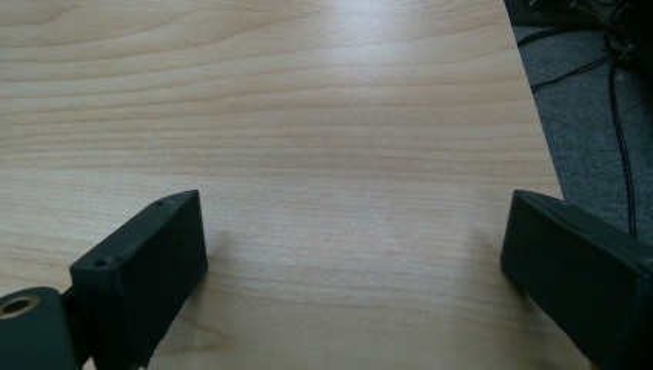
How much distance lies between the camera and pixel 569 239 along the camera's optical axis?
0.066 meters

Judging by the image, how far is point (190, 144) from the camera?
0.118 m

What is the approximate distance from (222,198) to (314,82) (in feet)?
0.189

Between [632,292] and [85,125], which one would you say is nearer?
[632,292]

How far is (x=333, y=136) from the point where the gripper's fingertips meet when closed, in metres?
0.025

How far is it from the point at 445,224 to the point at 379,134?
3.8 centimetres

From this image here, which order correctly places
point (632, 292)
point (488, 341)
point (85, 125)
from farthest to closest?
point (85, 125) > point (488, 341) > point (632, 292)

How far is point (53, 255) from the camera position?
100mm

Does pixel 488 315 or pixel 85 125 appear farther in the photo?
pixel 85 125

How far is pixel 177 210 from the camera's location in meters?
0.074

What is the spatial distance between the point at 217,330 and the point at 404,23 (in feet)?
0.457

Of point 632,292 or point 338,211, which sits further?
point 338,211

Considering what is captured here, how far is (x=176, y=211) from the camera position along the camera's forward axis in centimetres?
7.3

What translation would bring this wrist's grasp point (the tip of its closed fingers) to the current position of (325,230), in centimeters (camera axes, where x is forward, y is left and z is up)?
(-0.9, 0.9, -0.7)

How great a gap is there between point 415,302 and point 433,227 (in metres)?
0.024

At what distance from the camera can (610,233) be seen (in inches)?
2.53

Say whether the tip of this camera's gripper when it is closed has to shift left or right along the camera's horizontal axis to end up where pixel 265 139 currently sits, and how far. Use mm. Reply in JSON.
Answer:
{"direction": "left", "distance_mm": 30}

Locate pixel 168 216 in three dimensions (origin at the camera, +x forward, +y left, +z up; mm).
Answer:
(71, 33, -7)

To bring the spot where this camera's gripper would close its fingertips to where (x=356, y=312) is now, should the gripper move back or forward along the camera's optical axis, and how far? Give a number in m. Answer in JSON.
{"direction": "back", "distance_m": 0.020}

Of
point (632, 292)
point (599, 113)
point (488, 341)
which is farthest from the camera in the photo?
point (599, 113)

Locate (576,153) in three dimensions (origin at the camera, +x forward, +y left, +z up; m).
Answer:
(0.946, -0.714, 0.089)

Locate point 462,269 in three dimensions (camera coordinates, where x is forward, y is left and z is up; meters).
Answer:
(0.097, -0.040, -0.025)

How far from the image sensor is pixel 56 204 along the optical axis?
10.7 centimetres

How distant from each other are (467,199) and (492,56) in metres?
0.069

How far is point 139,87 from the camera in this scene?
13.0 cm

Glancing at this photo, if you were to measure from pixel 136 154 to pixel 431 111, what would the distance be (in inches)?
4.21

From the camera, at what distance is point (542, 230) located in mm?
73
